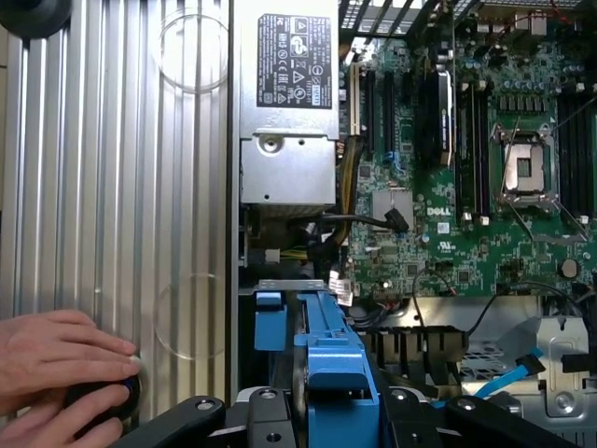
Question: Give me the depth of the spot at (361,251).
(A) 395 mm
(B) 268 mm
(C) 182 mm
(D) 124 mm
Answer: (A)

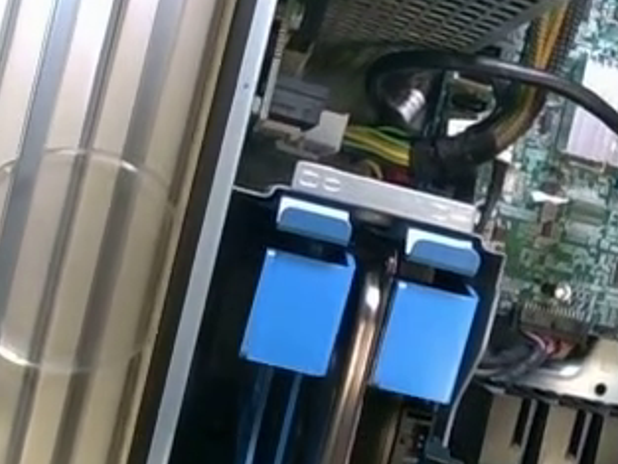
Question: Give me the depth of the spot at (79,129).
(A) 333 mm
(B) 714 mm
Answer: (A)

